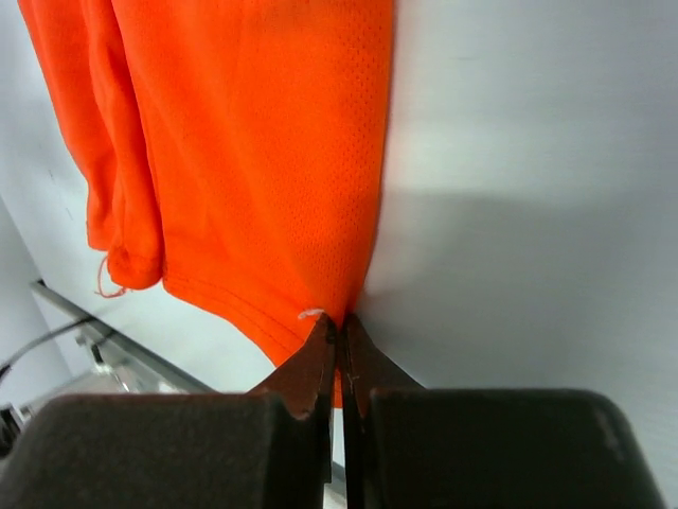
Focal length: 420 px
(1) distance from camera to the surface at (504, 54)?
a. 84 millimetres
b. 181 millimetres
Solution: a.
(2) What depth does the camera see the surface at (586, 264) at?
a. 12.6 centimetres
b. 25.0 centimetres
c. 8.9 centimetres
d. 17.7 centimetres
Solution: c.
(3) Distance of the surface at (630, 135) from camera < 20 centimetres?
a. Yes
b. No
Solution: a.
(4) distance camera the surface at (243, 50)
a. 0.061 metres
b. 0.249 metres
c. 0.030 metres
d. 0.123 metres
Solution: d.
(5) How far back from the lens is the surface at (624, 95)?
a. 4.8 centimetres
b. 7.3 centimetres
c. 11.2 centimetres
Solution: b.
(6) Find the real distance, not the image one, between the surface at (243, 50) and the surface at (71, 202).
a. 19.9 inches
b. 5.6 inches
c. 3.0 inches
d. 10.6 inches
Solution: d.
